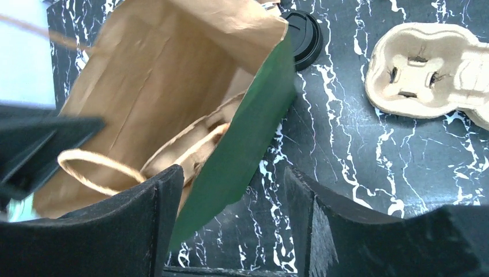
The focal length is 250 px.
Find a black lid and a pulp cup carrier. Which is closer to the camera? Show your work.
Black lid: pixel (305, 37), depth ≈ 36.8 cm
Pulp cup carrier: pixel (427, 71), depth ≈ 31.9 cm
Comparison: 31.9 < 36.8
Closer: pulp cup carrier
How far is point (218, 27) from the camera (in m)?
0.212
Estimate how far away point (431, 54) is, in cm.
30.8
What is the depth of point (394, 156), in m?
0.354
